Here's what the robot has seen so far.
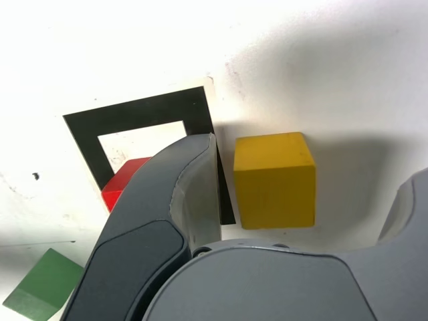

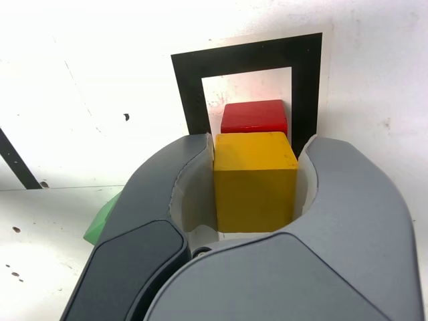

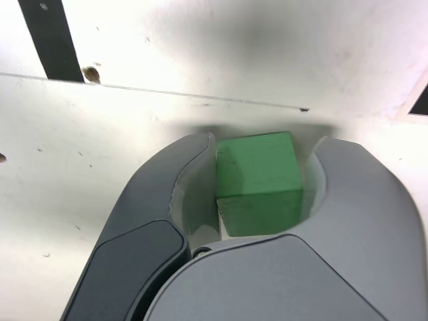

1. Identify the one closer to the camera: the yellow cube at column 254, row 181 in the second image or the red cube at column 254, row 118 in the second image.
the yellow cube
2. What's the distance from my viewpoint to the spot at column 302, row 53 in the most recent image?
11.7 cm
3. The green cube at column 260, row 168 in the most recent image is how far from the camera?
12.5 cm
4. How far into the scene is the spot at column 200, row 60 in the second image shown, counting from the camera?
17.7 cm
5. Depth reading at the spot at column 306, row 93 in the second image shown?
18.1 cm
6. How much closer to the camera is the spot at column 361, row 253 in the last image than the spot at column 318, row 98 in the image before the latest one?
12.5 cm
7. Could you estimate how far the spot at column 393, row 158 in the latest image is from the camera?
15.0 cm
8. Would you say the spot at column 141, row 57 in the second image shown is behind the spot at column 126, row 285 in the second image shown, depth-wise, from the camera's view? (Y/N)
Y
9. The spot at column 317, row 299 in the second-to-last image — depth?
5.0 cm
